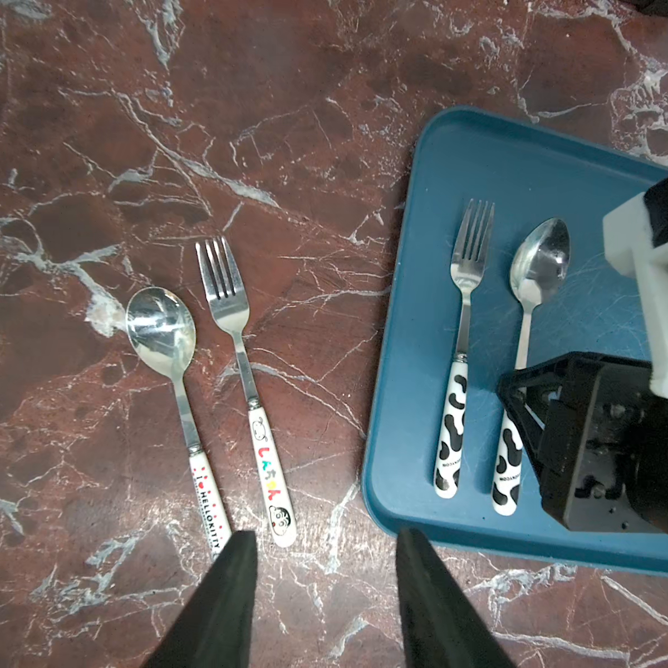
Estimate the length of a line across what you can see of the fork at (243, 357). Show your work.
True size ≈ 18.3 cm
Endpoints: (211, 239), (294, 541)
Size in pixels = √((294 - 211)² + (541 - 239)²) = 313 px
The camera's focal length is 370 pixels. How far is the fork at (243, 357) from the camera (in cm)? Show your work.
Depth = focal length · true size / size in pixels = 370 · 18.3 / 313 = 21.6 cm
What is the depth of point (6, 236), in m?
0.218
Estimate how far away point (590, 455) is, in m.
0.149
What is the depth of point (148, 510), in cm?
22.7
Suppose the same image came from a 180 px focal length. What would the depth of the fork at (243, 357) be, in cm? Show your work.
Depth = focal length · true size / size in pixels = 180 · 18.3 / 313 = 10.5 cm
